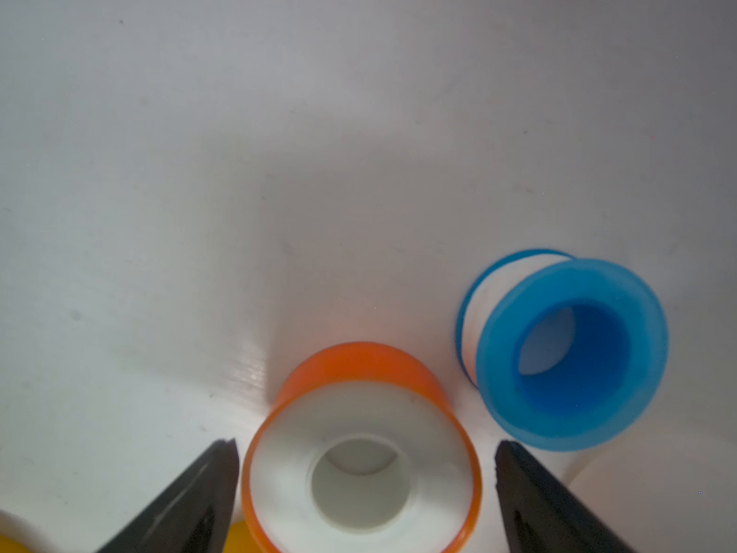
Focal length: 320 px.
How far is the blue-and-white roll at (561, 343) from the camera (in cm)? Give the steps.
Actual size ≈ 5.4 cm
Edges: (509, 291), (636, 418)
Apparent size = sqrt((636 - 509)^2 + (418 - 291)^2) = 180 px
Distance = focal length * actual size / apparent size = 320 * 5.4 / 180 = 9.6 cm
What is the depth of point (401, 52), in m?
0.10
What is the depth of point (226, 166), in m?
0.10
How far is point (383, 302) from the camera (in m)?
0.11
